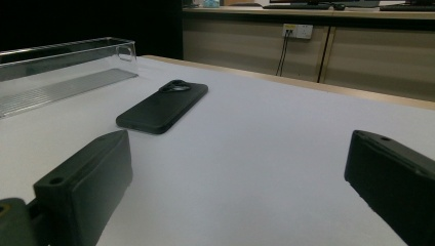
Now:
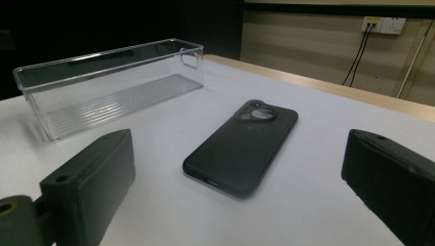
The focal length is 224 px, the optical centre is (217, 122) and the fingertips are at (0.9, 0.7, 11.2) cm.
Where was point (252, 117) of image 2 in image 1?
[173, 89]
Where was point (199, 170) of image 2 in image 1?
[128, 121]
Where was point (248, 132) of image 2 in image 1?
[168, 98]
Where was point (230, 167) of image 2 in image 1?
[151, 117]
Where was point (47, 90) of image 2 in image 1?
out of view
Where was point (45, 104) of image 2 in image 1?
out of view
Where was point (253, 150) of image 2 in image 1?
[170, 107]
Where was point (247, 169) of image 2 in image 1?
[163, 117]
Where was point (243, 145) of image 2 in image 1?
[163, 105]
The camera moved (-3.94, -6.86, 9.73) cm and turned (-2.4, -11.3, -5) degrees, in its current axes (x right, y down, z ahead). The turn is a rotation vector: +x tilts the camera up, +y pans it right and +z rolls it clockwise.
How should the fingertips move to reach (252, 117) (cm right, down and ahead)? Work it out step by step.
In image 1: (173, 89)
Lens distortion: small
Corrected for the turn = (173, 89) rotated by (2.4, 11.3, 5) degrees = (221, 78)
Parallax in y = 78 - 117 = -39 px
Pixels from centre = 78 - 122 = -44 px
Depth = (focal length * move down - pixels from centre * move ahead) / parallax = (224 * (-6.86) - (-44) * 9.73) / (-39) = (-1536.64 - (-428.12)) / (-39) = -1108.52 / (-39) = 28.4 cm
Right of the camera = (x - centre x) * depth / focal length = (252 - 217) * 28.4 / 224 = 4.4 cm
Down from the camera = (y - centre y) * depth / focal length = (117 - 122) * 28.4 / 224 = -0.6 cm
Offset = (right, down, depth) - fingertips = (4.4, -0.6, 28.4) - (0.9, 0.7, 11.2) = (3.5, -1.3, 17.2) cm
Between the fingers? no
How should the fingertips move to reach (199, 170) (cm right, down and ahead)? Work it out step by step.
In image 1: (128, 121)
Lens distortion: small
Corrected for the turn = (128, 121) rotated by (2.4, 11.3, 5) degrees = (177, 106)
Parallax in y = 106 - 170 = -64 px
Pixels from centre = 106 - 122 = -16 px
Depth = (focal length * move down - pixels from centre * move ahead) / parallax = (224 * (-6.86) - (-16) * 9.73) / (-64) = (-1536.64 - (-155.68)) / (-64) = -1380.96 / (-64) = 21.6 cm
Right of the camera = (x - centre x) * depth / focal length = (199 - 217) * 21.6 / 224 = -1.7 cm
Down from the camera = (y - centre y) * depth / focal length = (170 - 122) * 21.6 / 224 = 4.6 cm
Offset = (right, down, depth) - fingertips = (-1.7, 4.6, 21.6) - (0.9, 0.7, 11.2) = (-2.6, 3.9, 10.4) cm
Between the fingers? no
